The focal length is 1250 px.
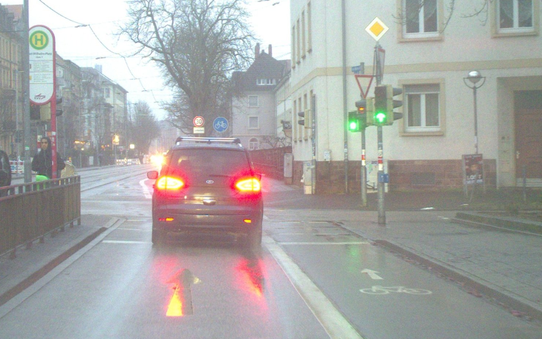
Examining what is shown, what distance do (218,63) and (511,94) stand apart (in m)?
33.6

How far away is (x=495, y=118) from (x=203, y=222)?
2126 centimetres

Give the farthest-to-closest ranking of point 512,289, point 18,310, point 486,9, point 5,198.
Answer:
point 486,9 > point 5,198 > point 512,289 > point 18,310

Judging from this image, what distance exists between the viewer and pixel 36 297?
1310 centimetres

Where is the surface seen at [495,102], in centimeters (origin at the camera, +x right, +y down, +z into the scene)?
(702, -208, 3922)

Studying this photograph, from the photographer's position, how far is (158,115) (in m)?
68.3

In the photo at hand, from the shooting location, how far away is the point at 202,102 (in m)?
68.4

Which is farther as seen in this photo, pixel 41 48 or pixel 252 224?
pixel 41 48

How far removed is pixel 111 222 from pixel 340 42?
52.5 feet

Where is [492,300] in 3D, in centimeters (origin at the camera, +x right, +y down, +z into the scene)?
(234, 138, 1326)

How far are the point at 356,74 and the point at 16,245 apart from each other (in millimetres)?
25733

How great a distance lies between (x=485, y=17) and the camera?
39.3 meters

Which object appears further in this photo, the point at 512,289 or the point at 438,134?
the point at 438,134

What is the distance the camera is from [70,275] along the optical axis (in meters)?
15.5

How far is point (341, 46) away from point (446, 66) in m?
3.53

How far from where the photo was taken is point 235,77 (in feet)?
225

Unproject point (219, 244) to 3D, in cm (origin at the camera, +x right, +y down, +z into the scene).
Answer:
(-87, 126, 2106)

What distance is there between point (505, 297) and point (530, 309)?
1283 mm

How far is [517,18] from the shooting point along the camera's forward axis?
43.8m

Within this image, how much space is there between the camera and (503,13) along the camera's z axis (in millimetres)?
39038

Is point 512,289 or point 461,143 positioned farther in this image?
point 461,143

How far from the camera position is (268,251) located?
19725 mm

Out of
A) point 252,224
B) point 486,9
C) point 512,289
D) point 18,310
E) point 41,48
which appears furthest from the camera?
point 486,9
